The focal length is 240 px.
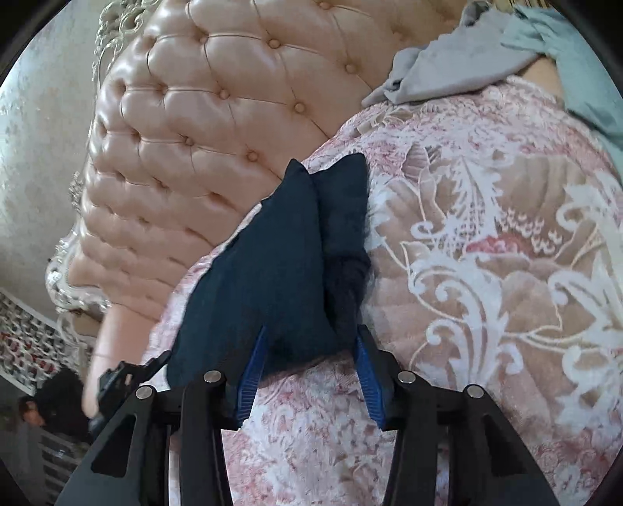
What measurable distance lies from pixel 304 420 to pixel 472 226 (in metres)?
0.145

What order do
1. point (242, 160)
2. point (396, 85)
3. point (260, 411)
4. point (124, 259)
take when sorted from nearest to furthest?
point (260, 411) < point (396, 85) < point (242, 160) < point (124, 259)

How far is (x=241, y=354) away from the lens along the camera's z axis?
0.091 meters

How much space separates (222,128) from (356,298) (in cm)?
44.2

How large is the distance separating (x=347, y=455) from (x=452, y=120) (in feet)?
0.856

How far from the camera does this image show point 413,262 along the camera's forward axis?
125 mm

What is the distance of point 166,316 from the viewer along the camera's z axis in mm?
587

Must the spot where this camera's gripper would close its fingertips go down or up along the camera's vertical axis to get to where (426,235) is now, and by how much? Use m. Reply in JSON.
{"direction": "up", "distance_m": 0.055}

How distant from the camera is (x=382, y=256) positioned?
0.144 m

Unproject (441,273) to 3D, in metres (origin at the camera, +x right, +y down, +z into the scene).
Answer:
(0.068, 0.004, 0.108)

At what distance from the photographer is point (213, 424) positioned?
0.056 meters

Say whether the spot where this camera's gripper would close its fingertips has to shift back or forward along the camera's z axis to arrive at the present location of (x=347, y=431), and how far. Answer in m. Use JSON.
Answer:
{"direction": "back", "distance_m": 0.029}

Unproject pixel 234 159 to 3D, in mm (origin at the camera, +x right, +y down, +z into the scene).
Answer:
(-151, -222, 448)

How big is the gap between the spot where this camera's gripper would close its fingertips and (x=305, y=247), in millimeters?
57

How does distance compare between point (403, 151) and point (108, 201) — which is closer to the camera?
point (403, 151)

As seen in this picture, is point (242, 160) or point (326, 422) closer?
point (326, 422)

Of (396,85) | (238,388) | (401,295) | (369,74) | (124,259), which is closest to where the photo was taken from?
(238,388)

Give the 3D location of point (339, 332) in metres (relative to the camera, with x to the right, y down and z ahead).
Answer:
(0.017, 0.034, 0.120)

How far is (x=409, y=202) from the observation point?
148 millimetres

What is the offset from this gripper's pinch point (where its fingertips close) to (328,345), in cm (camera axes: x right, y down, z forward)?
(1.0, 0.4, -1.0)

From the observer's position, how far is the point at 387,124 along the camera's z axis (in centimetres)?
23.0

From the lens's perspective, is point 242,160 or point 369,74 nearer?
point 369,74

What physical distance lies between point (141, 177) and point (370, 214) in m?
0.565

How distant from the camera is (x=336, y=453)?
96 mm

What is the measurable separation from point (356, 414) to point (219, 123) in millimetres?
502

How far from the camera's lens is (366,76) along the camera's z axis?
0.338 metres

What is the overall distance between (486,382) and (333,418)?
0.080 metres
